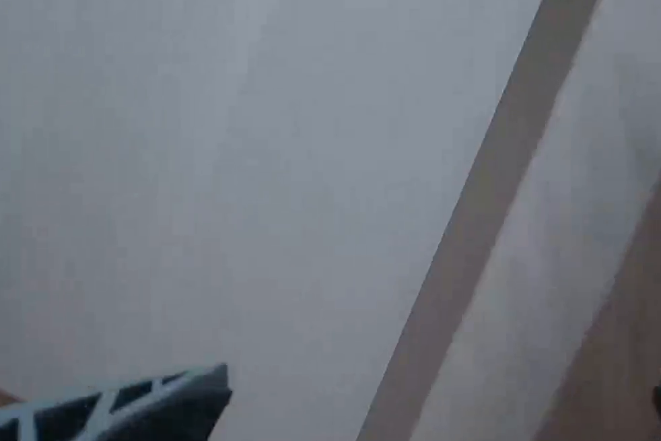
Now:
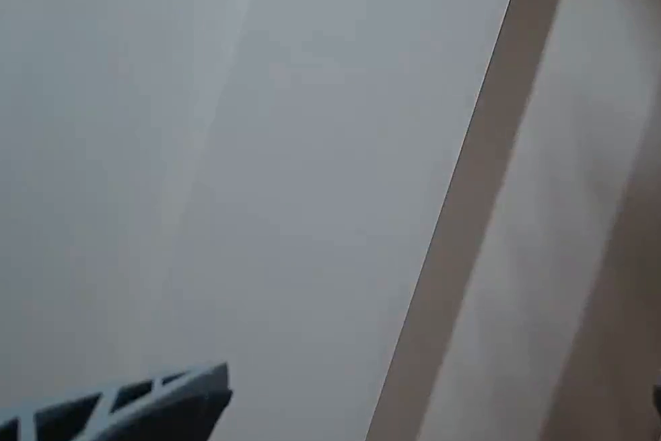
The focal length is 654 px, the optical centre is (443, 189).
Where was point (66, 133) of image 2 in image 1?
[110, 66]
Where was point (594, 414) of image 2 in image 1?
[610, 383]
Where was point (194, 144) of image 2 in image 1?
[232, 84]
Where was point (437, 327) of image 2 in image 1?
[461, 283]
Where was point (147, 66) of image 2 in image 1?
[190, 3]
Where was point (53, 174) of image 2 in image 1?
[95, 104]
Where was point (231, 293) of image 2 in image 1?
[258, 235]
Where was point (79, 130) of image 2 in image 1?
[122, 63]
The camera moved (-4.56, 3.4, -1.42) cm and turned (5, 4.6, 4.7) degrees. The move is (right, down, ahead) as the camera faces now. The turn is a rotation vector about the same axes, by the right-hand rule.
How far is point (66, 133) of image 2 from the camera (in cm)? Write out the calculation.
Match in image 1: (110, 66)
Lens distortion: too large to triangulate
Depth by eye ≈ 138.9 cm
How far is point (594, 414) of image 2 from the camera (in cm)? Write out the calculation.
Match in image 1: (610, 383)
Lens distortion: small
With the camera's turn undone = (610, 383) rotated by (-5, -4.6, -4.7) degrees = (577, 430)
Shift in x = 577 − 594 = -17 px
Pixels from centre = 577 − 443 = 134 px
Depth = (focal length × move right − pixels from centre × move ahead) ÷ shift = (654 × (-4.56) − 134 × (-1.42)) ÷ (-17) = (-2982.24 − (-190.28)) ÷ (-17) = -2791.96 ÷ (-17) = 164.2 cm
